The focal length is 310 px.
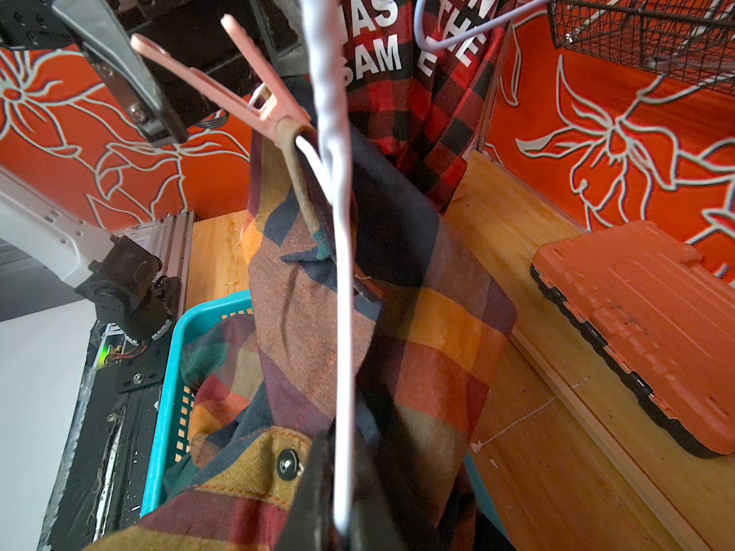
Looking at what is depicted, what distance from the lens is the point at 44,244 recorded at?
0.32 meters

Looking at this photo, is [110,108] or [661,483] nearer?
[661,483]

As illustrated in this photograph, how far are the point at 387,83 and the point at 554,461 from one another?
46.6cm

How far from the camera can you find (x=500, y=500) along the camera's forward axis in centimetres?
33.1

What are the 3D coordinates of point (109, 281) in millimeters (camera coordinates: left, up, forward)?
(325, -7, 357)

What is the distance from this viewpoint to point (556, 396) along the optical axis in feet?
1.31

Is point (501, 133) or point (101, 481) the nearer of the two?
point (101, 481)

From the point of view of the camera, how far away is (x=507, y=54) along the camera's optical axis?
2.256ft

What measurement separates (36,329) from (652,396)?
2.901ft

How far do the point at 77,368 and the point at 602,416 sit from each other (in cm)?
71.1

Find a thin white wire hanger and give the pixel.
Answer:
(343, 310)

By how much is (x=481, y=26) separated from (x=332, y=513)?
480mm

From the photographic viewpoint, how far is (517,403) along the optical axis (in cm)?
39.4

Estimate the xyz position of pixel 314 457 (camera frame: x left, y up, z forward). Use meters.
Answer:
(0.014, -0.044, 0.081)

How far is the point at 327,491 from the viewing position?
70 mm

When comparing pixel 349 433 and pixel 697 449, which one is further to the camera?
pixel 697 449

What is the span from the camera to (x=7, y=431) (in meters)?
0.37

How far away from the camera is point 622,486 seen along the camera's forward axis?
1.113ft
